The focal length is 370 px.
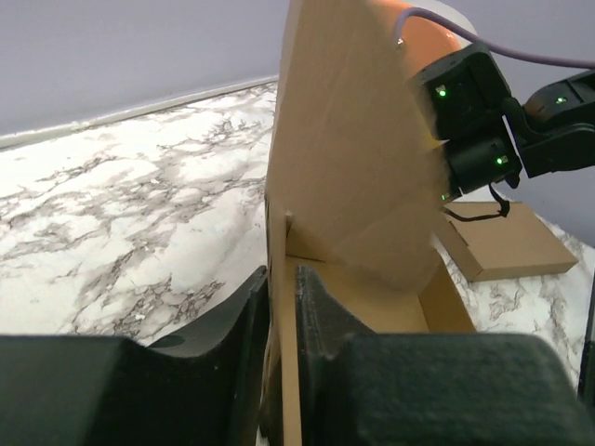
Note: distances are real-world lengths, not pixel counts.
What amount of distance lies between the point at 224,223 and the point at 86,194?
0.554 ft

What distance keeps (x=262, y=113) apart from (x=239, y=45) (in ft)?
0.499

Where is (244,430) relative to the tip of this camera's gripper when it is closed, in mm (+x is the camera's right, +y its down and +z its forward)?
(-5, 26, -69)

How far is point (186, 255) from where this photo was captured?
0.416 metres

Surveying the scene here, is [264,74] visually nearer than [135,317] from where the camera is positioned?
No

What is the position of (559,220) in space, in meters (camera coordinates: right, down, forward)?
(0.511, -0.014, 0.714)

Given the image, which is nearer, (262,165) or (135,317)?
(135,317)

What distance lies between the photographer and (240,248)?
1.456 feet

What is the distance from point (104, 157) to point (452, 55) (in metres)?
0.443

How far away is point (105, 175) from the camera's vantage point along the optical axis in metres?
0.471

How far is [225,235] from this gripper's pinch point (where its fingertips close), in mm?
315

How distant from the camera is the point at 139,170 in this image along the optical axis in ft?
1.623

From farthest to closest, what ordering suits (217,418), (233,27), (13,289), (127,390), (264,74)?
(264,74)
(233,27)
(13,289)
(217,418)
(127,390)

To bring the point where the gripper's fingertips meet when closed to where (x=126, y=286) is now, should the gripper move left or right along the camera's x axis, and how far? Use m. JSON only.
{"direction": "left", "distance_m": 0.170}

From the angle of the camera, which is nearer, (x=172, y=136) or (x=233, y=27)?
(x=172, y=136)

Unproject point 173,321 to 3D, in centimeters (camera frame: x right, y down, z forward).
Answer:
(-12.5, 9.1, 35.6)

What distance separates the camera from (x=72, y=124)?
1.748 feet

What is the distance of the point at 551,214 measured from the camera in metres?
0.717

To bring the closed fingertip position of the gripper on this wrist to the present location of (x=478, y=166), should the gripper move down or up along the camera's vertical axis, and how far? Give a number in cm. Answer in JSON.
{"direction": "up", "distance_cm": 7.5}

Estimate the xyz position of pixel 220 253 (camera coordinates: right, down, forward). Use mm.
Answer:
(-95, 30, 430)

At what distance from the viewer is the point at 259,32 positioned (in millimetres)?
735

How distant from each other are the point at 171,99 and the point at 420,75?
0.466 meters

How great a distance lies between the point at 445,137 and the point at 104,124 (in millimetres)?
488

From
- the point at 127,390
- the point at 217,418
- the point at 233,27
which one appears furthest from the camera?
the point at 233,27

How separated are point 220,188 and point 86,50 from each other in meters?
0.267

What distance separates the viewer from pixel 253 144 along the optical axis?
608 millimetres

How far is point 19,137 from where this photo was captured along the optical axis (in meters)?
0.485
